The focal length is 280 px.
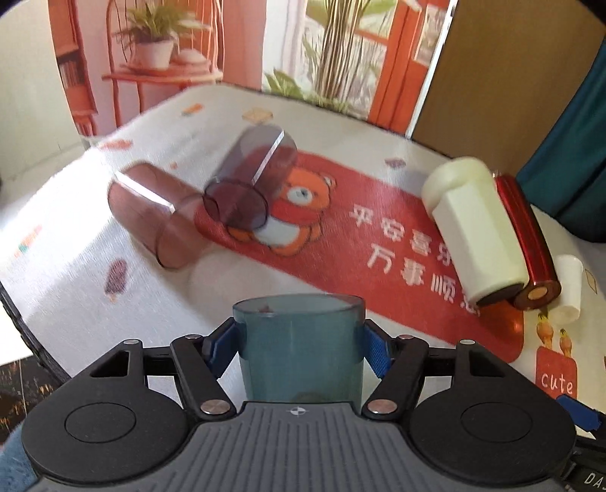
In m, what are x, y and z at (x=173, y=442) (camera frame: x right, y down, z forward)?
(-0.026, 0.038, 0.045)

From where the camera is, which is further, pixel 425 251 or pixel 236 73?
pixel 236 73

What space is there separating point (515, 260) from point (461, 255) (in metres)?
0.056

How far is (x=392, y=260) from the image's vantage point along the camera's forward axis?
0.270m

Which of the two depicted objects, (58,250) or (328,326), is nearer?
(328,326)

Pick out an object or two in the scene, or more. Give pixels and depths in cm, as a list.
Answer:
- translucent teal cup (299,348): 11.2 cm

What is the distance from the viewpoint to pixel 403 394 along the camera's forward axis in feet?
0.211

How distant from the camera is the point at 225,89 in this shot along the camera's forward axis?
0.469m

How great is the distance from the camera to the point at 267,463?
4.3cm

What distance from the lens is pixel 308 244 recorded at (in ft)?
0.883

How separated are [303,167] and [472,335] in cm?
26.8

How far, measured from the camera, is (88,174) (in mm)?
295

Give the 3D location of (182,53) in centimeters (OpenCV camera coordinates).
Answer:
(-31.1, -54.3, 56.6)

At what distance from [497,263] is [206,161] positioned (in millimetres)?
337

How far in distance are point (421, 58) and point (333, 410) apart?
2.205 feet

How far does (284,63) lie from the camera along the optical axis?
1.845ft

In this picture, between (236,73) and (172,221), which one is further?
(236,73)

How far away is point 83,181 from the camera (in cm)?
28.6
